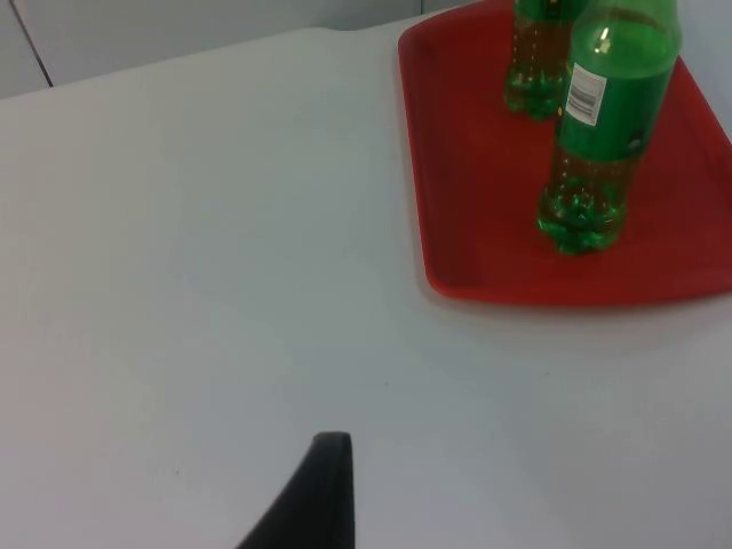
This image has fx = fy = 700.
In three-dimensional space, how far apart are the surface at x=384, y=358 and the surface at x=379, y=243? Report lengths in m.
~0.106 m
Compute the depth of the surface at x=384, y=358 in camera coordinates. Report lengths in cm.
~46.8 cm
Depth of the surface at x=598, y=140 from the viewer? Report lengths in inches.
~17.0 in
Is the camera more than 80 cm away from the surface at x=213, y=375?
Nope
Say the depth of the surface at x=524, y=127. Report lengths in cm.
~61.1 cm
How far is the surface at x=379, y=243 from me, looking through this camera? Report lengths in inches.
~21.1 in
